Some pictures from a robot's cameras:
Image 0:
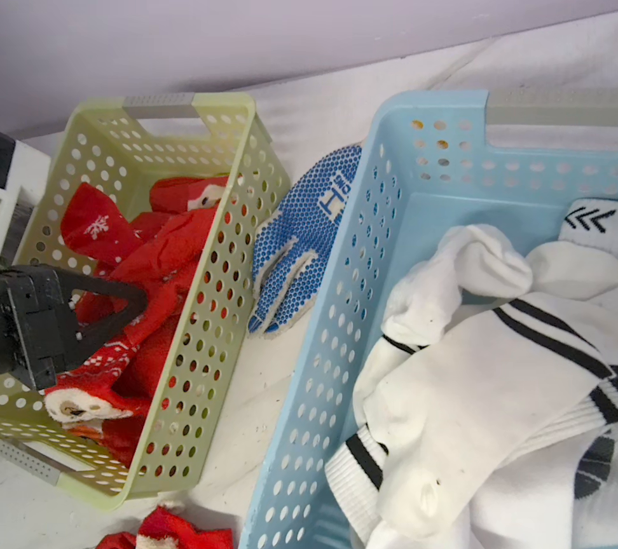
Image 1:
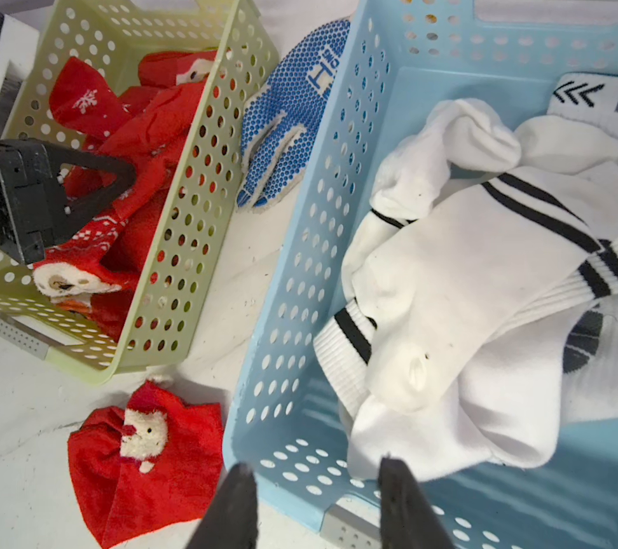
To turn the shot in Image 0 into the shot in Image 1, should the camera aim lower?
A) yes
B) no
A)
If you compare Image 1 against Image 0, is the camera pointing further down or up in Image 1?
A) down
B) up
A)
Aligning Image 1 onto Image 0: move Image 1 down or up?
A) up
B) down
B)
